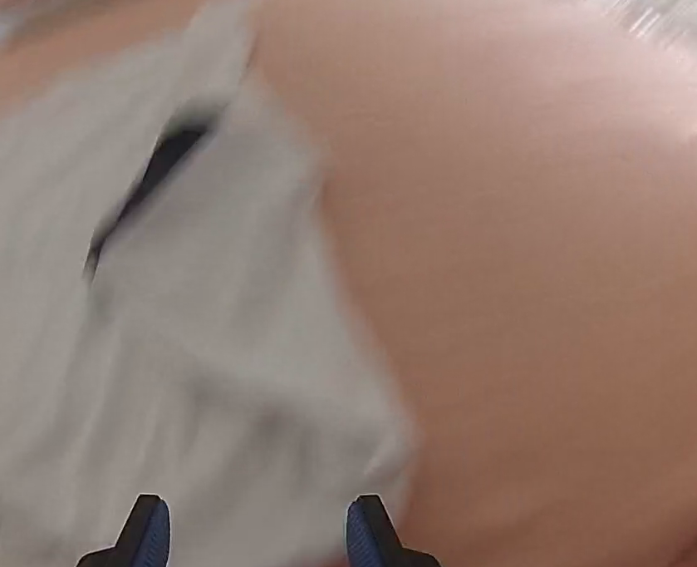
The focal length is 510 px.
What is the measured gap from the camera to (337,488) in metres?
0.16

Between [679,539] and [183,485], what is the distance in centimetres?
18.1

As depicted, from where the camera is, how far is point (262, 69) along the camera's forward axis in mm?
366

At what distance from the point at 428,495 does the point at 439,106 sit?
231 mm

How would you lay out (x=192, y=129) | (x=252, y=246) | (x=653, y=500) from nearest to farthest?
(x=653, y=500), (x=252, y=246), (x=192, y=129)

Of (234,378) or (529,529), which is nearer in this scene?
(529,529)

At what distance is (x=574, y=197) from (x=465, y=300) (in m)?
0.09

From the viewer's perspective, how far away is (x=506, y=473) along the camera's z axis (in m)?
0.16

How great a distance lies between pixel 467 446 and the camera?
167mm

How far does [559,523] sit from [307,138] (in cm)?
23.6

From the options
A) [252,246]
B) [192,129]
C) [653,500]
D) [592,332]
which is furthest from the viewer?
[192,129]

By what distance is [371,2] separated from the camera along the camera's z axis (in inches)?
17.27

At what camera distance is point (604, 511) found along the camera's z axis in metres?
0.15

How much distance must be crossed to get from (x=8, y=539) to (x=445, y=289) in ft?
0.68

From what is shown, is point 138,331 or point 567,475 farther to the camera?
point 138,331

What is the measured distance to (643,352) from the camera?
0.18 m

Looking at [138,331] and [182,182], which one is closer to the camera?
[138,331]

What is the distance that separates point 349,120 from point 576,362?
19.1cm

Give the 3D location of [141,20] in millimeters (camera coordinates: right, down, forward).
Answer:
(-227, -326, 524)

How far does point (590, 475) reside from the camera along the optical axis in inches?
6.08

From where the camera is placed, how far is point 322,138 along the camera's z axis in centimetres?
29.1

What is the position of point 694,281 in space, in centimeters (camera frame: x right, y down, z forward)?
(16.2, -0.9, 20.1)

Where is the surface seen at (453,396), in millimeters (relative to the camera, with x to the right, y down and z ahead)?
(38, 39, 180)
